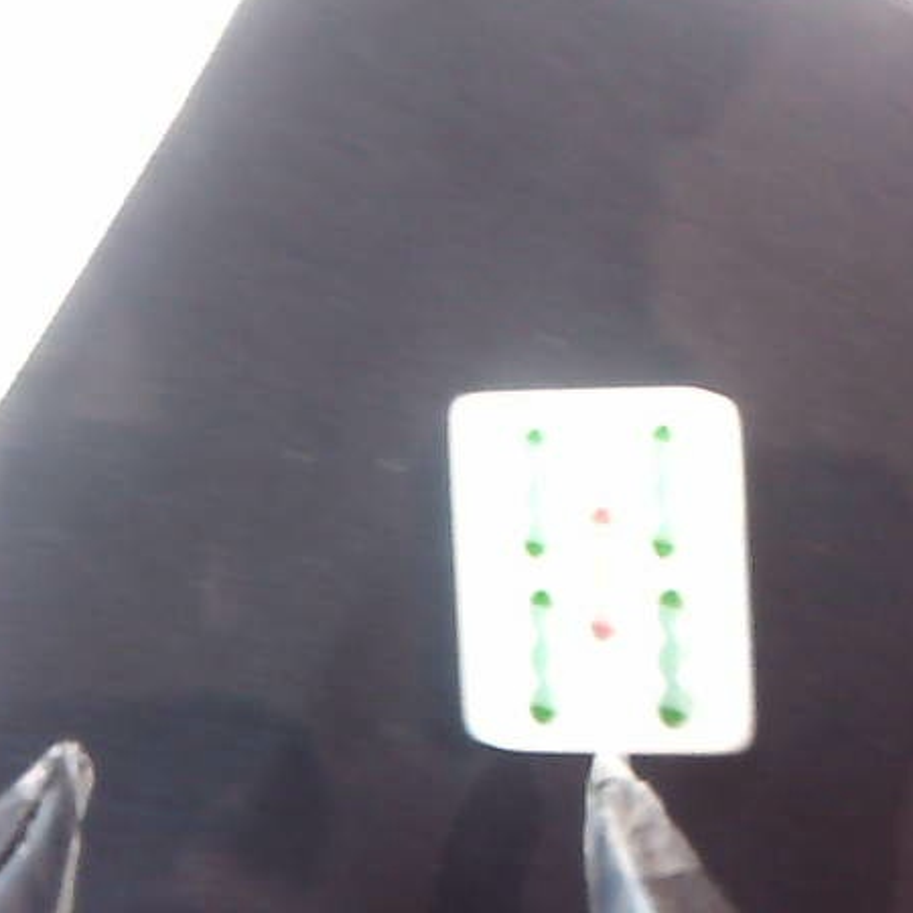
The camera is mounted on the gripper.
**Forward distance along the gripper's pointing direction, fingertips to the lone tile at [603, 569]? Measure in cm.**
Roughly 2.9 cm ahead of the tips.

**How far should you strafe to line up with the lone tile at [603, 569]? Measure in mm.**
Looks like 32 mm right.

